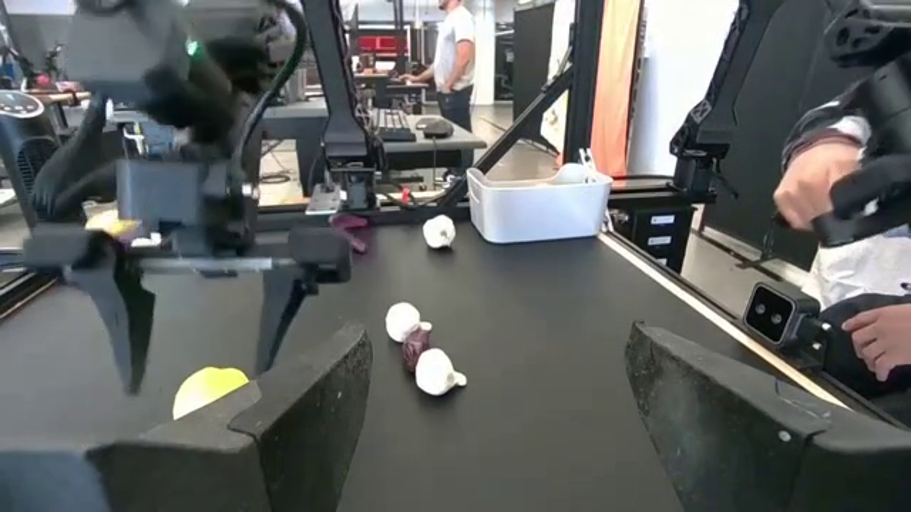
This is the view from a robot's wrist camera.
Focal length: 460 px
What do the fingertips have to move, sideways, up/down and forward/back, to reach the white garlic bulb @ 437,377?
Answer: 2.7 cm left, 14.6 cm down and 20.0 cm forward to get there.
